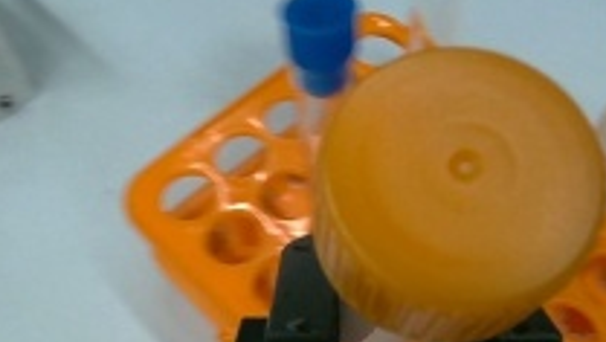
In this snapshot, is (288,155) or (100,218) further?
(100,218)

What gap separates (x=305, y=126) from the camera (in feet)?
0.494

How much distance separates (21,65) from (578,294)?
0.878 ft

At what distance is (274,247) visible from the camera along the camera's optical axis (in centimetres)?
19.0

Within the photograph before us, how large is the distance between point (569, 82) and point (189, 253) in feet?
0.630

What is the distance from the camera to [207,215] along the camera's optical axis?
197 millimetres

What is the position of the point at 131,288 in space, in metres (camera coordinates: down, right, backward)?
(0.045, -0.065, -0.237)

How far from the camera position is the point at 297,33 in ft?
0.431

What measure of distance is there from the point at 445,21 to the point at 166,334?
5.61 inches

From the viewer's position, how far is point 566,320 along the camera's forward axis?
0.573ft

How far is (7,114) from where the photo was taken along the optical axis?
292 mm

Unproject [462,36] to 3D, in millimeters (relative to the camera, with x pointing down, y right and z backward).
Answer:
(-64, 76, -306)

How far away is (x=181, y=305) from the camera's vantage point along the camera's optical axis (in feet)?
0.761

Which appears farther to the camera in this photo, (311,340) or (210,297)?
(210,297)

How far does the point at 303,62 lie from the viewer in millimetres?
136

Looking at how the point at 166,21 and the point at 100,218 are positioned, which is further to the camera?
the point at 166,21

